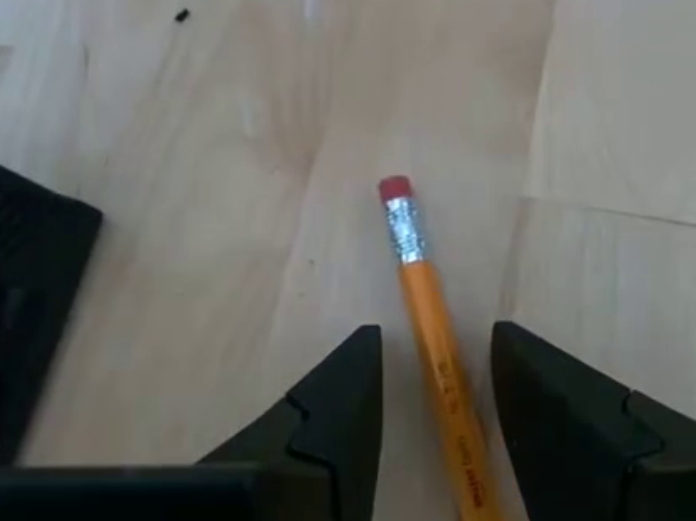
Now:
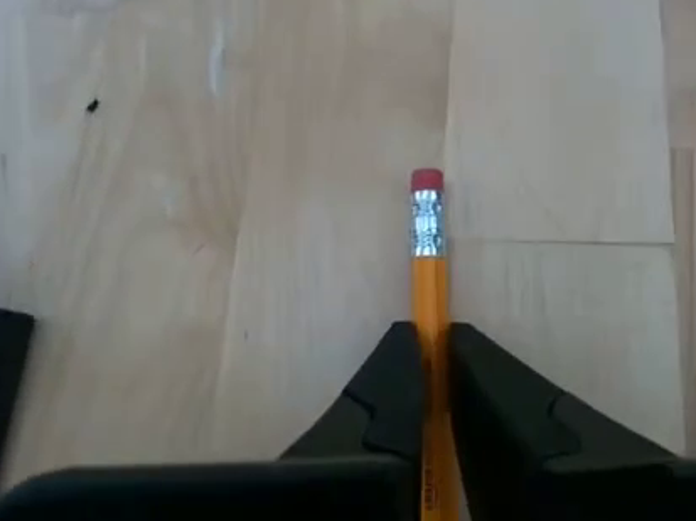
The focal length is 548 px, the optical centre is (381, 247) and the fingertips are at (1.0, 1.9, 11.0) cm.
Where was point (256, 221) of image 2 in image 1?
[335, 152]
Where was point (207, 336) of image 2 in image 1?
[272, 258]
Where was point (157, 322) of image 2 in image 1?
[223, 236]
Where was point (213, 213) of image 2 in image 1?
[292, 137]
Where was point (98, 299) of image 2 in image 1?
[168, 204]
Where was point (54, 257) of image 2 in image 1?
[129, 155]
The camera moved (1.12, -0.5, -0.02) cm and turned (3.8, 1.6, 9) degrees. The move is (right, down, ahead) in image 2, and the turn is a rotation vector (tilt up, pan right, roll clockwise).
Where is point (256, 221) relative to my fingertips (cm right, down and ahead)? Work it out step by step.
In image 1: (335, 152)
Lens distortion: small
Corrected for the turn = (335, 152) rotated by (-3.8, -1.6, -9) degrees = (309, 198)
Shift in x = 309 - 256 = 53 px
Pixels from centre = 309 - 381 = -72 px
Depth = (focal length · move right - pixels from centre · move ahead) / shift = (548 · 1.12 - (-72) · (-0.02)) / 53 = (613.76 - 1.44) / 53 = 612.32 / 53 = 11.6 cm
Right of the camera = (x - centre x) · depth / focal length = (256 - 381) · 11.6 / 548 = -2.6 cm
Down from the camera = (y - centre y) · depth / focal length = (221 - 247) · 11.6 / 548 = -0.6 cm
Offset = (right, down, depth) - fingertips = (-2.6, -0.6, 11.6) - (1.0, 1.9, 11.0) = (-3.6, -2.5, 0.6) cm
If I closed now, would that point be between the fingertips? no
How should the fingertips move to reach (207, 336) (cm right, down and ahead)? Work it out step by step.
In image 1: (272, 258)
Lens distortion: small
Corrected for the turn = (272, 258) rotated by (-3.8, -1.6, -9) degrees = (261, 313)
Shift in x = 261 - 207 = 54 px
Pixels from centre = 261 - 381 = -120 px
Depth = (focal length · move right - pixels from centre · move ahead) / shift = (548 · 1.12 - (-120) · (-0.02)) / 54 = (613.76 - 2.4) / 54 = 611.36 / 54 = 11.3 cm
Right of the camera = (x - centre x) · depth / focal length = (207 - 381) · 11.3 / 548 = -3.6 cm
Down from the camera = (y - centre y) · depth / focal length = (336 - 247) · 11.3 / 548 = 1.8 cm
Offset = (right, down, depth) - fingertips = (-3.6, 1.8, 11.3) - (1.0, 1.9, 11.0) = (-4.6, -0.1, 0.3) cm
If I closed now, would that point be between the fingertips? maybe
